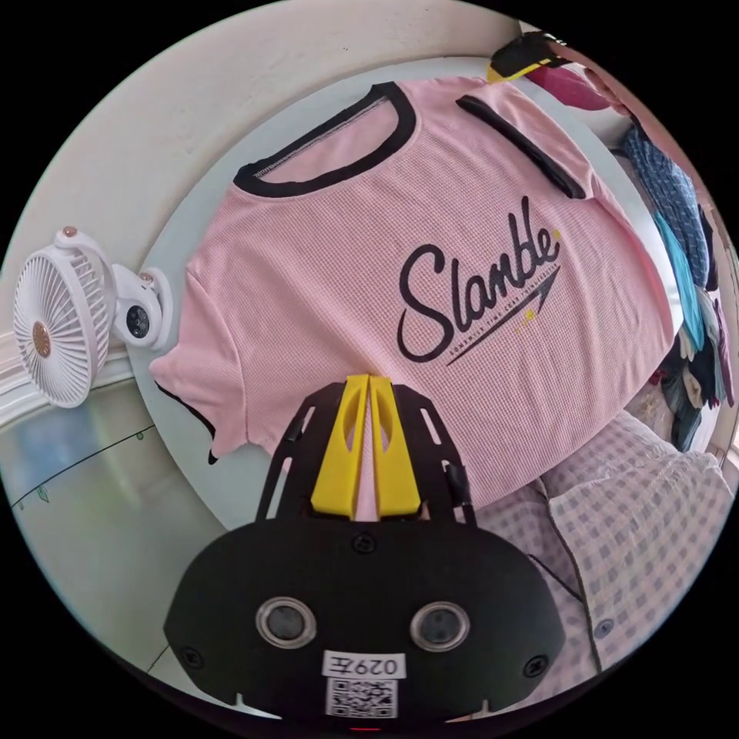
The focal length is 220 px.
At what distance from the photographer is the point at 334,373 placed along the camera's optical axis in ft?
0.669

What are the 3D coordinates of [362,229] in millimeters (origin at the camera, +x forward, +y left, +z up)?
(171, 11, 135)

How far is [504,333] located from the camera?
0.583ft

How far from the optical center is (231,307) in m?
0.201

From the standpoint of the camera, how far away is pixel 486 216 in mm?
154

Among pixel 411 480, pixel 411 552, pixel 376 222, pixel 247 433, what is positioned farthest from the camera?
pixel 247 433

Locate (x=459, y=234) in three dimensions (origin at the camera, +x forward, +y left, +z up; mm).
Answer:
(162, -77, 129)

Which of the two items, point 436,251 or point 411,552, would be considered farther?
point 436,251

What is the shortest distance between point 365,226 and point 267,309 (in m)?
0.124

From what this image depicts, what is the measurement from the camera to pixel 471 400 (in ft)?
0.639

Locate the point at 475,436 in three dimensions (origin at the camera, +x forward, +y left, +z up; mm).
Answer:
(202, -103, -60)

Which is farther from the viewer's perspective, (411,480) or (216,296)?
(216,296)

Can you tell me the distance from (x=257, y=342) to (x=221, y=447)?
0.511 ft

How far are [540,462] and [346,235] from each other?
322mm

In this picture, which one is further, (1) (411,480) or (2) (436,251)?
(2) (436,251)

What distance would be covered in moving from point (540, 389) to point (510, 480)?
11.3cm

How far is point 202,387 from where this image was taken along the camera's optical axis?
0.757 feet

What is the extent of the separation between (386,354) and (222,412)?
0.221 m

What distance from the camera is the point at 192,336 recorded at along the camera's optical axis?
22.0 cm

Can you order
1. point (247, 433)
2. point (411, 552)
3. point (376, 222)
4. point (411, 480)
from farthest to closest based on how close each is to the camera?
point (247, 433), point (376, 222), point (411, 480), point (411, 552)

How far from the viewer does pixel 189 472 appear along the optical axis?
293 mm

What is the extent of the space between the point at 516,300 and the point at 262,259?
9.94 inches

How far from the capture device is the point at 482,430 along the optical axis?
0.655 feet
